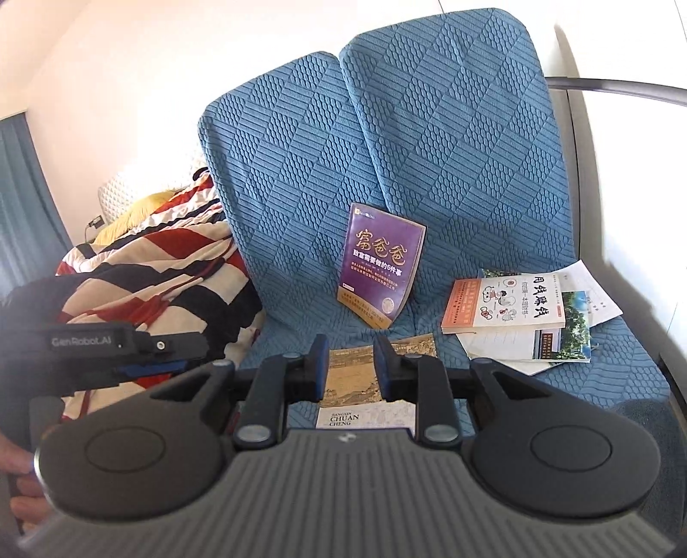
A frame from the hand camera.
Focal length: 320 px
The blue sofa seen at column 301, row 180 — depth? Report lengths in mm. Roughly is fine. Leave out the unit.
605
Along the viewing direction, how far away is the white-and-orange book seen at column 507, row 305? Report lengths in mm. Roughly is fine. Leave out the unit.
516
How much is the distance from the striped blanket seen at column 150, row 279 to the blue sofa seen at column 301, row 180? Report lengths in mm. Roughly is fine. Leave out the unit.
429
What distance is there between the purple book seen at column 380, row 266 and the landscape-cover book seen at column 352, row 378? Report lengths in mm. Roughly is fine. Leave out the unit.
211
